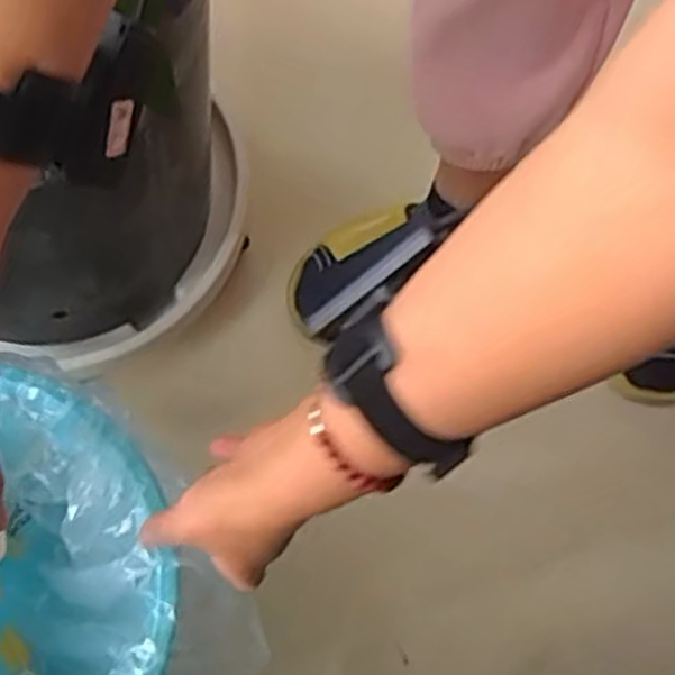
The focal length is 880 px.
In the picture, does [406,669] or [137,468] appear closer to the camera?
[137,468]

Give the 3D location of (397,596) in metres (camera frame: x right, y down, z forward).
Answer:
(0.053, 0.230, 0.766)

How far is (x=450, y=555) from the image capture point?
78.8 cm

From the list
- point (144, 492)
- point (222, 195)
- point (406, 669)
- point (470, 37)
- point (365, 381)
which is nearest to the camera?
point (365, 381)

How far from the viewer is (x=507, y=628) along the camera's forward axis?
76.3cm

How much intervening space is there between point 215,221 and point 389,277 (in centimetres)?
45.5

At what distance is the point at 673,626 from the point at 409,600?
0.745ft

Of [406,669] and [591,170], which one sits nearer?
[591,170]

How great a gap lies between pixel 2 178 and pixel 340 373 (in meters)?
0.153

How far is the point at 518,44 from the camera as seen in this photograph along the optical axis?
66.3cm

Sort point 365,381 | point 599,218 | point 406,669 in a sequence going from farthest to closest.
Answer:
point 406,669 > point 365,381 > point 599,218

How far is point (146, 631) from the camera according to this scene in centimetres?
48.1

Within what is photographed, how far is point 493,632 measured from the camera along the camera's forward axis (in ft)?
2.497

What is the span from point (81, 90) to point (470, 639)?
0.592m

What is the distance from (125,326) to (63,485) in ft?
0.669

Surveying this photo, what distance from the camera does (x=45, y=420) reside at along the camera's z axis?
0.544m

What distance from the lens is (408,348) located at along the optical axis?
338 millimetres

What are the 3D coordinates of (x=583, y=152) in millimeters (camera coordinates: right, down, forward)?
(73, -55, 288)

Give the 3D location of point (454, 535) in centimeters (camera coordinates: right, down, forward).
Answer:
(10.5, 18.0, 79.7)

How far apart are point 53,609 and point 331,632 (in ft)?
0.787

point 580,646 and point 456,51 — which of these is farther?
point 580,646

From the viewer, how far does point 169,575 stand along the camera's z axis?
19.43 inches

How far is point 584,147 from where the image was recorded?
0.944ft
